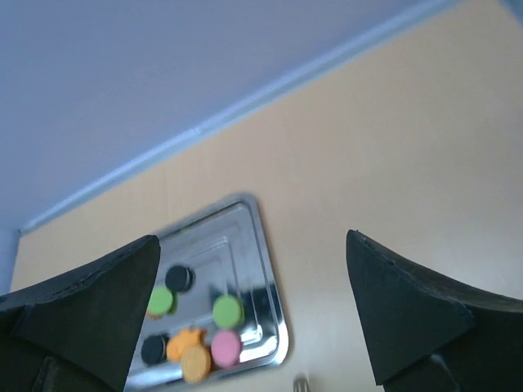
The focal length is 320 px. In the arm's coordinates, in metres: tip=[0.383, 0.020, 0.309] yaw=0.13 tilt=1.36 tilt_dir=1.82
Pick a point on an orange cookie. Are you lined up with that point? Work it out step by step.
Orange cookie: pixel (197, 361)
Where the gripper would land if it went straight down: (379, 307)
Gap right in the image: about -0.239 m
Gap up in the image: about -0.053 m
Image right, in the arm's axes = (cos(yaw), sin(yaw)) = (cos(0.13), sin(0.13)) = (0.992, 0.130)
Image up, in the arm's axes = (-sin(yaw), cos(yaw)) = (-0.130, 0.992)
Move = gap right * image right + gap up * image up = -0.239 * (0.992, 0.130) + (-0.053) * (-0.130, 0.992) = (-0.230, -0.084) m
Target = tip + move = (0.383, 0.020) + (-0.230, -0.084) = (0.153, -0.064) m
Length of the move = sqrt((-0.230)^2 + (-0.084)^2) = 0.245 m
Lined up (within 0.02 m)? 0.245 >= 0.02, so no
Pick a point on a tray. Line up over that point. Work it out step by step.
Tray: pixel (218, 241)
Where the gripper would land if it went straight down: (379, 307)
Gap right in the image: about -0.226 m
Gap up in the image: about 0.116 m
Image right, in the arm's axes = (cos(yaw), sin(yaw)) = (cos(0.13), sin(0.13)) = (0.992, 0.130)
Image up, in the arm's axes = (-sin(yaw), cos(yaw)) = (-0.130, 0.992)
Move = gap right * image right + gap up * image up = -0.226 * (0.992, 0.130) + 0.116 * (-0.130, 0.992) = (-0.239, 0.086) m
Target = tip + move = (0.383, 0.020) + (-0.239, 0.086) = (0.144, 0.106) m
Length of the move = sqrt((-0.239)^2 + 0.086^2) = 0.254 m
Lined up before moving (within 0.02 m)? 0.254 >= 0.02, so no
